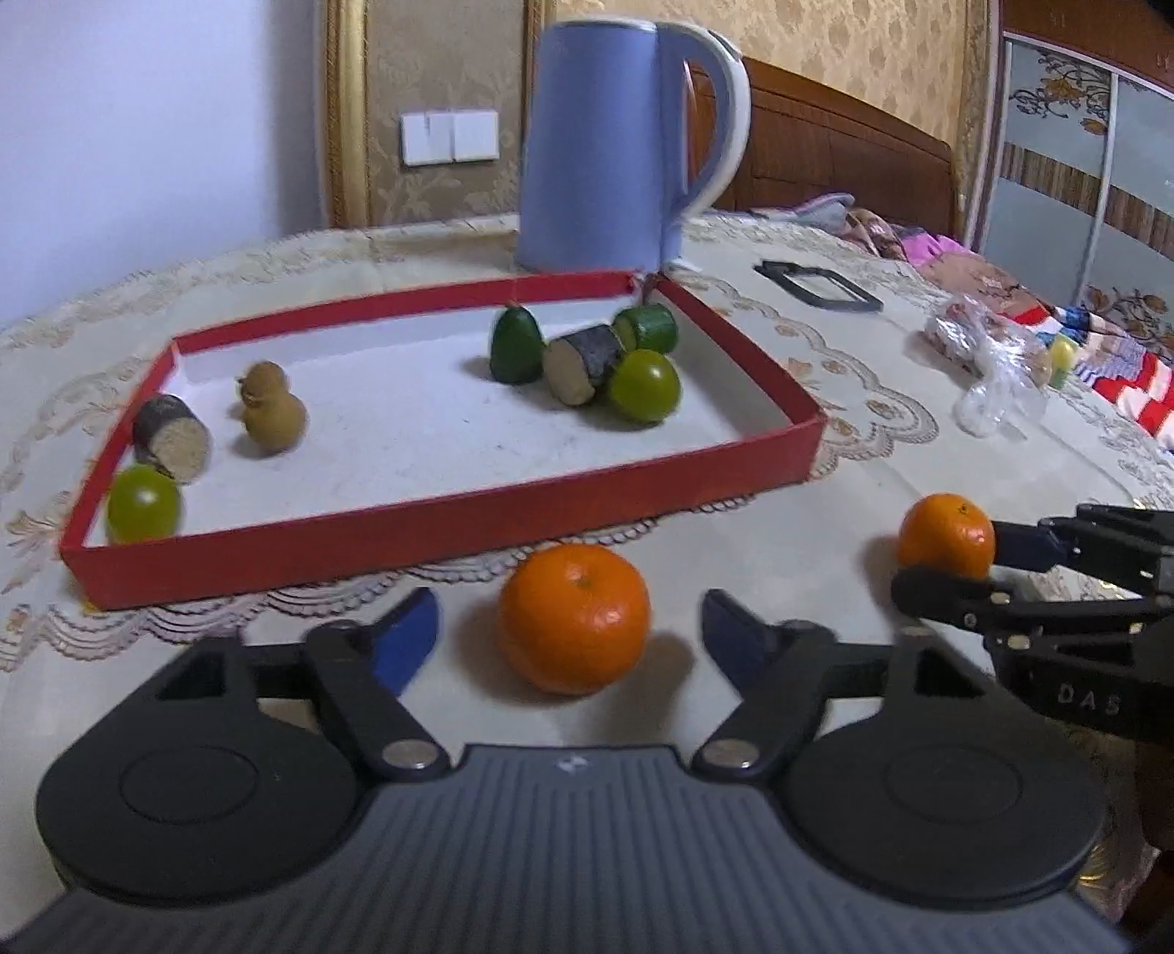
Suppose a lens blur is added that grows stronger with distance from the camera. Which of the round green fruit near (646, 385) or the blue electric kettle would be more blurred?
The blue electric kettle

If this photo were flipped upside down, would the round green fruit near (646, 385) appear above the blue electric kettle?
Yes

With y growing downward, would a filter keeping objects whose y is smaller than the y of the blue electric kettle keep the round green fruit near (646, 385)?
No

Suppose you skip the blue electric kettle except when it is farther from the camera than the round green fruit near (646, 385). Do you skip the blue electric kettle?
No

